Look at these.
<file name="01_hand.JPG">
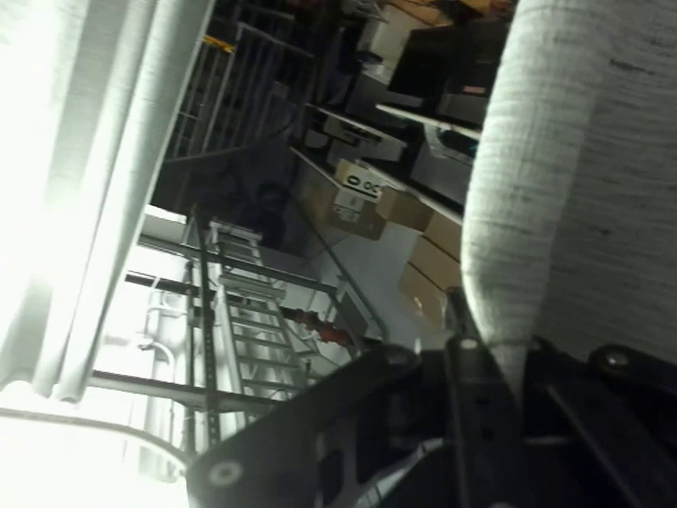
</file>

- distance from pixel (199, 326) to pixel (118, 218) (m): 1.32
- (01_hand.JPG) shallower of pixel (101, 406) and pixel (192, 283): pixel (101, 406)
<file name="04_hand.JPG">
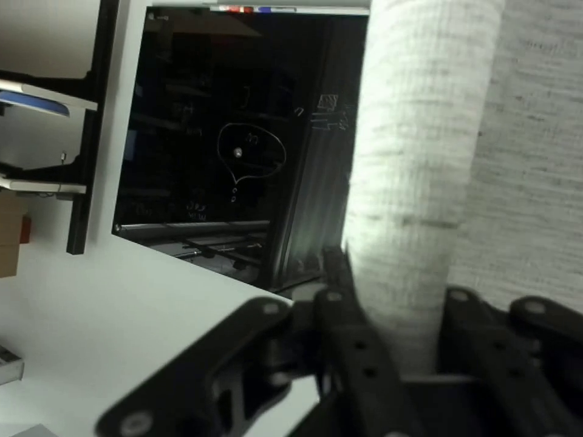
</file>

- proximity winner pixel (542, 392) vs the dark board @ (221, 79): pixel (542, 392)
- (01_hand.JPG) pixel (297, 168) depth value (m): 4.36
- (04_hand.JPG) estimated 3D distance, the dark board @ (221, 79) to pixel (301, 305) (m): 1.54
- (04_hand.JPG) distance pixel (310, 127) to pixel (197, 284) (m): 0.69
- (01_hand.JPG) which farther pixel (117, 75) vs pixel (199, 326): pixel (199, 326)
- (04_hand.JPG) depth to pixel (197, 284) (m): 1.62
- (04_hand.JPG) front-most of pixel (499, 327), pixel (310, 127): pixel (499, 327)
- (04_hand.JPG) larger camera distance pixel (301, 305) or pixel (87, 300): pixel (87, 300)
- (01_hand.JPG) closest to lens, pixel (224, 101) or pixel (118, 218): pixel (118, 218)
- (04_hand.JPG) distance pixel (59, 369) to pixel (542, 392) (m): 2.19
